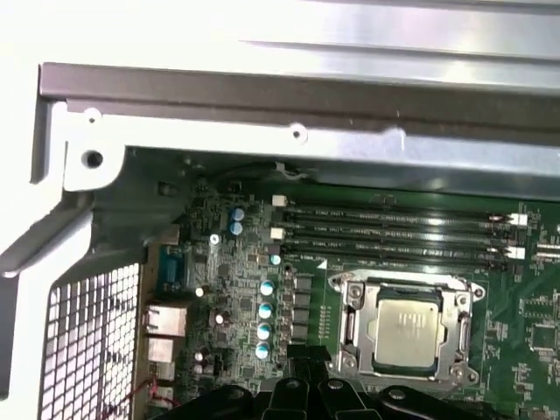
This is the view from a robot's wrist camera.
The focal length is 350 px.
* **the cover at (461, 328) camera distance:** 22.1cm
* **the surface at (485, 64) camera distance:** 23.6cm
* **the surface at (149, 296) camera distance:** 21.1cm
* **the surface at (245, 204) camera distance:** 23.2cm
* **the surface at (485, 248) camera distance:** 22.3cm
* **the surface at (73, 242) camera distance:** 10.0cm
